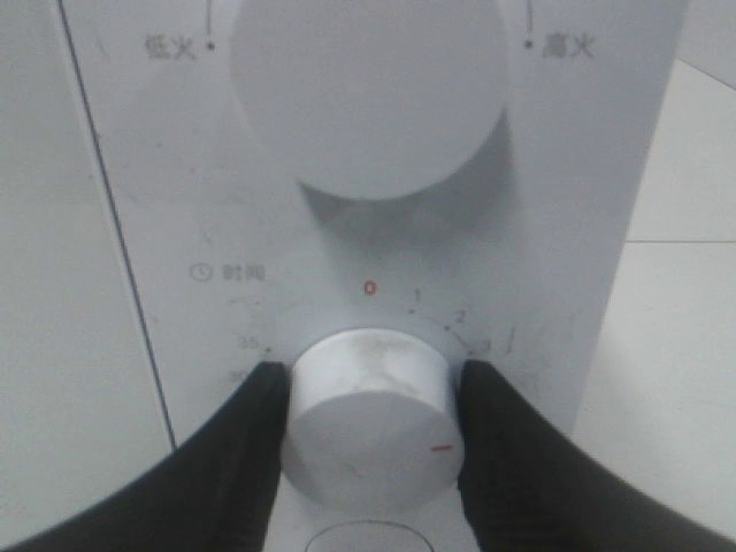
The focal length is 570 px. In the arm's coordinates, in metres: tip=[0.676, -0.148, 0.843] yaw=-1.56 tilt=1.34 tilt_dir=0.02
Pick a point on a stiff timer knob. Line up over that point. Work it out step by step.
Stiff timer knob: at (365, 420)
Going straight down, the gripper lands at: (368, 402)
Error right in the image ≈ -0.001 m
Error up in the image ≈ -0.012 m
Image right, in the arm's axes = (cos(yaw), sin(yaw)) = (cos(-1.56), sin(-1.56)) = (0.011, -1.000)
Image up, in the arm's axes = (-sin(yaw), cos(yaw)) = (1.000, 0.011)
Move = error right × image right + error up × image up = -0.001 × (0.011, -1.000) + (-0.012) × (1.000, 0.011) = (-0.012, 0.001) m
Target = tip + move = (0.676, -0.148) + (-0.012, 0.001) = (0.664, -0.147) m
Distance to move = √((-0.012)² + 0.001²) = 0.012 m
Lined up to begin with (within 0.02 m)? 0.012 < 0.02, so yes
